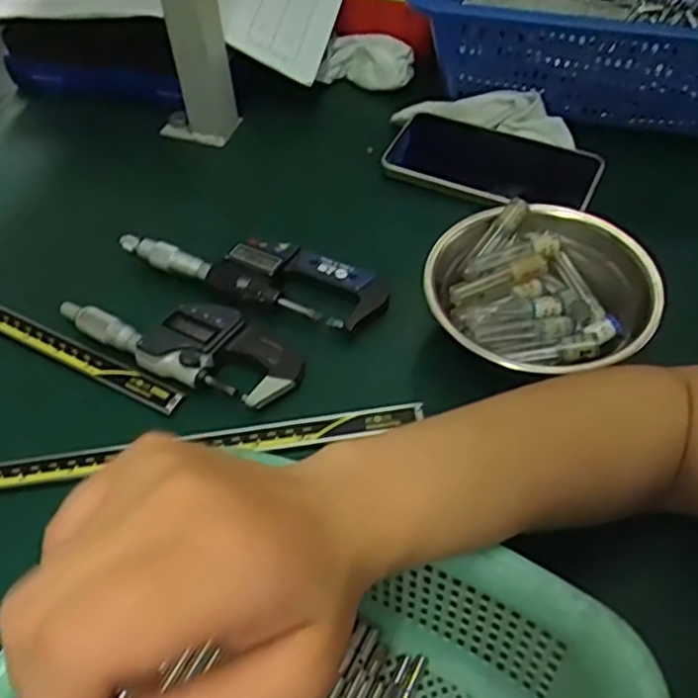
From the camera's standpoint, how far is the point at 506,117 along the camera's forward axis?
545 millimetres

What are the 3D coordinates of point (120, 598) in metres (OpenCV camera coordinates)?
(-0.048, 0.052, 0.144)

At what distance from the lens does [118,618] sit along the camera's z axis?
0.143m

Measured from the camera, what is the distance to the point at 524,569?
0.252m

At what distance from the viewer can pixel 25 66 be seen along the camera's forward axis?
0.617 m

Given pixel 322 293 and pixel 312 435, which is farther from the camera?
pixel 322 293

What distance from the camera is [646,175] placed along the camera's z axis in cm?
60.2

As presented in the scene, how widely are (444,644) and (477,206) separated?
1.051ft

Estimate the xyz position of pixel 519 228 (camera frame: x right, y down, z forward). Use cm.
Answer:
(10.6, -7.5, 43.1)

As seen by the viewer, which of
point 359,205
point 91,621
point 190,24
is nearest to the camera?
point 91,621

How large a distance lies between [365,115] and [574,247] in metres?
0.242

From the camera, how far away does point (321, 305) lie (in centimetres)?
44.4

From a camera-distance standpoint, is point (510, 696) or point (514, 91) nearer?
point (510, 696)

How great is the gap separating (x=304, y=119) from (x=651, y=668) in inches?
18.89

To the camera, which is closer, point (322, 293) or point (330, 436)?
point (330, 436)

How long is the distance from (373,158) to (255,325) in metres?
0.201

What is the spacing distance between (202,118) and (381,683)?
1.460ft

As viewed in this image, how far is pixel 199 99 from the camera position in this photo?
1.803 feet

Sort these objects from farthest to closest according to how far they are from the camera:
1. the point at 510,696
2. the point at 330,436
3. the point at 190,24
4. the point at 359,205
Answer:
the point at 359,205
the point at 190,24
the point at 330,436
the point at 510,696

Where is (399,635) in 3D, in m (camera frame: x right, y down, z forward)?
(0.023, 0.127, 0.306)

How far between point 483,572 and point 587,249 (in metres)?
0.248

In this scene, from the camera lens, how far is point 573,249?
435 millimetres

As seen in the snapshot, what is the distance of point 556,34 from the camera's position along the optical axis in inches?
19.64
